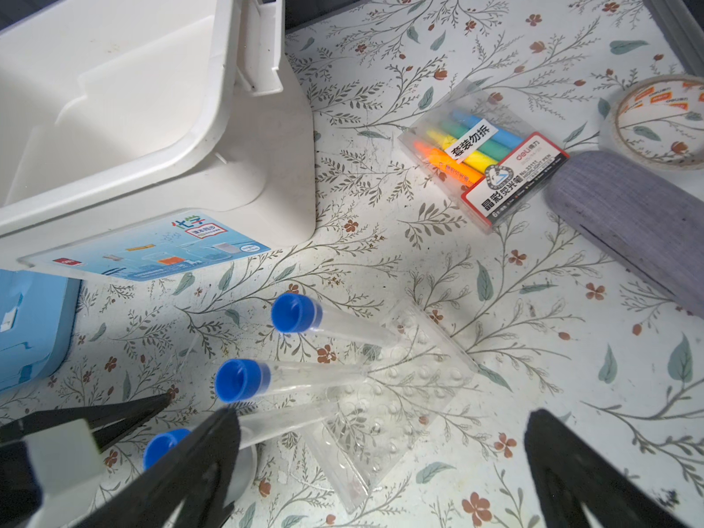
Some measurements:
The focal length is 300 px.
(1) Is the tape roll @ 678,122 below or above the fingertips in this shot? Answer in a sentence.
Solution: The tape roll @ 678,122 appears above the fingertips in the shot.
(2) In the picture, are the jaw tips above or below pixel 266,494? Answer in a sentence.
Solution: In the picture, the jaw tips are above pixel 266,494.
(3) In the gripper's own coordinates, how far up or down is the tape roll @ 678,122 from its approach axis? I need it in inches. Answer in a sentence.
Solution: The up/down move of the end effector in its own frame that lines it up with the tape roll @ 678,122 is 2.7 in up.
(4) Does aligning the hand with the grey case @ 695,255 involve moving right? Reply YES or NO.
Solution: YES
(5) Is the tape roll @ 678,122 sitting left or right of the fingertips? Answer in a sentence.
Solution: From the hand's current position, the tape roll @ 678,122 is to the right.
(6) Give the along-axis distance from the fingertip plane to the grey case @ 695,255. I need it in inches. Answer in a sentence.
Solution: In the gripper's forward direction, the gap from the tips to the grey case @ 695,255 measures 4.4 in.
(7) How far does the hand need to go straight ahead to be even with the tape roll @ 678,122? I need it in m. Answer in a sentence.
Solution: For the fingertips to be even with the tape roll @ 678,122, the arm must advance 0.218 m.
